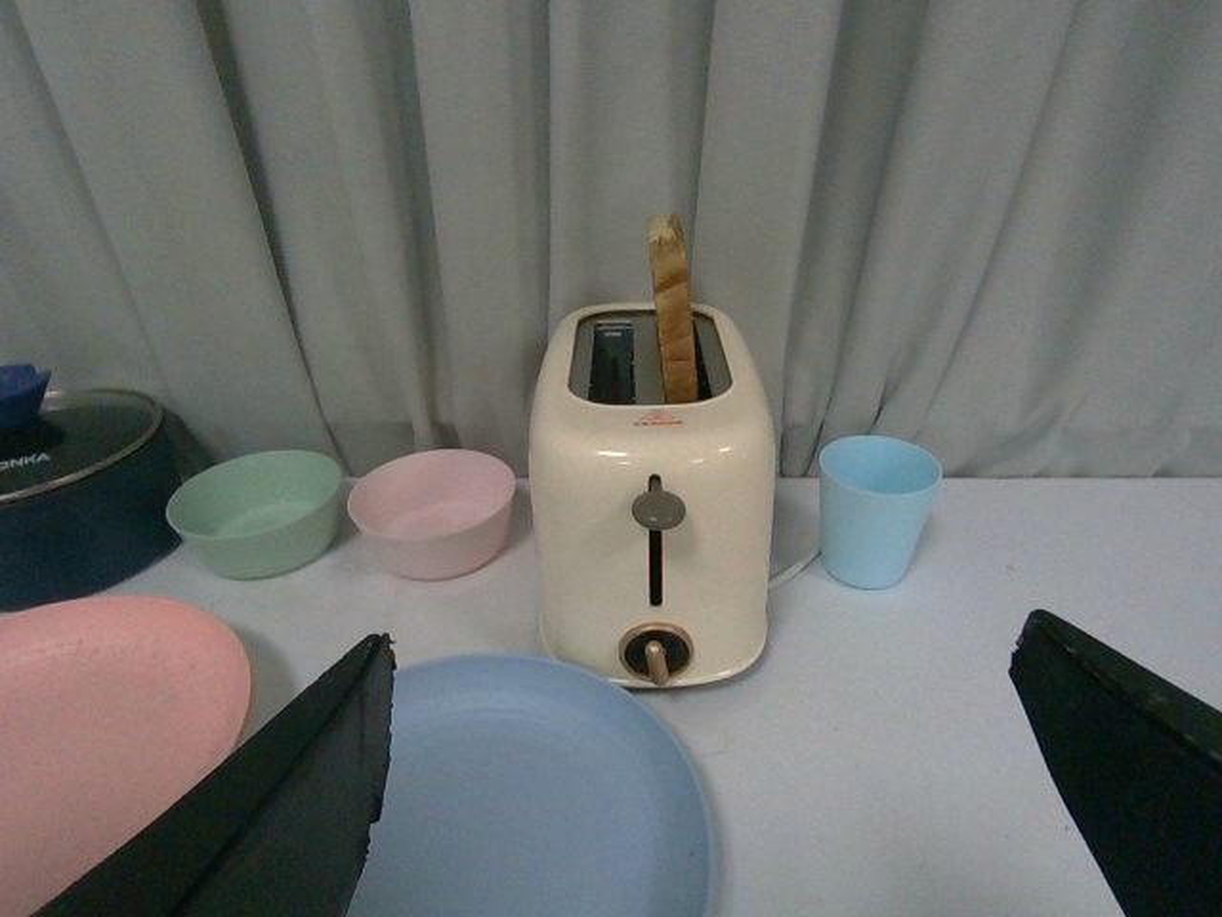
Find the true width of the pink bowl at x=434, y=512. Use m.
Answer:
0.113 m
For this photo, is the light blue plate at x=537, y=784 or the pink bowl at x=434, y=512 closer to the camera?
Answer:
the light blue plate
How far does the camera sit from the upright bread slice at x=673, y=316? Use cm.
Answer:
41.7 cm
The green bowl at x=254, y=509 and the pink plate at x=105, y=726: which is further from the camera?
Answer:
the green bowl
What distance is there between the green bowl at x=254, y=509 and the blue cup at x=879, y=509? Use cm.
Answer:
46.1 cm
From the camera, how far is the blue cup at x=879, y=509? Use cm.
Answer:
46.5 cm
